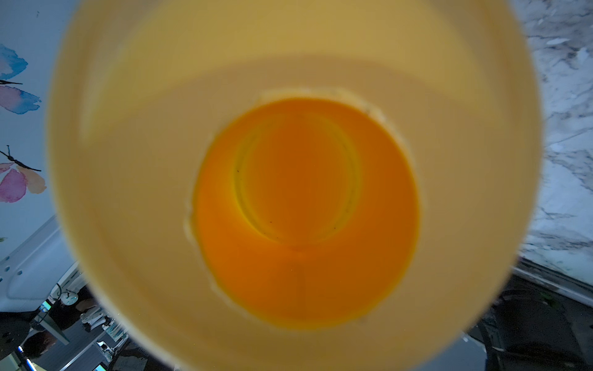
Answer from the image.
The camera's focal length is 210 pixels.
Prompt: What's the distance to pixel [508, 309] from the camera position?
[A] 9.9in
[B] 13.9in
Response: A

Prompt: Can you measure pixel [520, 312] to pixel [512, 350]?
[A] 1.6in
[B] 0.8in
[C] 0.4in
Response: A

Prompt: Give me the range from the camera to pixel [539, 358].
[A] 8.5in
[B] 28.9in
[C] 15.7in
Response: A

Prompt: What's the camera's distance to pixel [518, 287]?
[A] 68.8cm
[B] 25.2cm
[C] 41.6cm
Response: B

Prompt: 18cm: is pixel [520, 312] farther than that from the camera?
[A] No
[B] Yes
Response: B

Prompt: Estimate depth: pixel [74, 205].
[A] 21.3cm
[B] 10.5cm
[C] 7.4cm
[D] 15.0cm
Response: B

